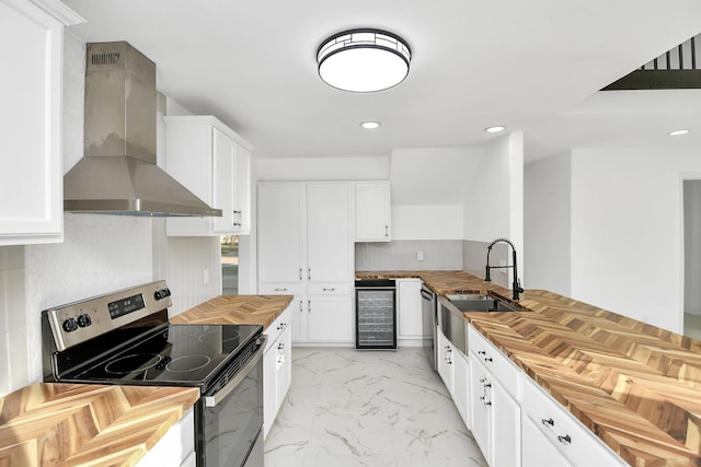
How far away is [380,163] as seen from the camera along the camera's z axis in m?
4.18

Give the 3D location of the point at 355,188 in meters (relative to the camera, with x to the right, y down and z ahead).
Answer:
(0.06, -0.55, 4.06)

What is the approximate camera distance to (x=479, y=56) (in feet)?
5.48

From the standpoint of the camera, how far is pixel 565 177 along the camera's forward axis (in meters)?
3.70

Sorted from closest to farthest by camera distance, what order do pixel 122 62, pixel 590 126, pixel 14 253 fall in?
pixel 14 253, pixel 122 62, pixel 590 126

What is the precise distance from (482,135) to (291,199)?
2.23 metres

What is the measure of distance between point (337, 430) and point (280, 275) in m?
2.03

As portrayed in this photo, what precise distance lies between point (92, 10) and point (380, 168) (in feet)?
10.6

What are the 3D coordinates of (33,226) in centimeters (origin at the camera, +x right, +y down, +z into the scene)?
(-92, -2, 97)

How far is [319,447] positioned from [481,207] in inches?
114

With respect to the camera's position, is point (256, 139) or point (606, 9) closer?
point (606, 9)

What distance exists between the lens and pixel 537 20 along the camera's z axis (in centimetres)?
138

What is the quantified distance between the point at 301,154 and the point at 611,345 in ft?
11.0

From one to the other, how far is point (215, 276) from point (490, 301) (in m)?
2.43

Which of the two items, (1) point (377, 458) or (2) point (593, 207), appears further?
(2) point (593, 207)

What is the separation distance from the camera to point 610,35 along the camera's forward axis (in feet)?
4.87

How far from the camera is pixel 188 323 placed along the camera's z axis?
2.09 m

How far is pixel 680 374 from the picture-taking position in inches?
48.8

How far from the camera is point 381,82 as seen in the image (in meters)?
1.69

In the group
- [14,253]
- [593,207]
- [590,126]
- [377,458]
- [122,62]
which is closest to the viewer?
[14,253]

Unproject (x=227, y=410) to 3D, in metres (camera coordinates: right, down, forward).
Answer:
(-0.53, 0.77, 1.43)

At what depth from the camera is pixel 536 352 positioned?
149 cm

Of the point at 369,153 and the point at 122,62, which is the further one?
the point at 369,153
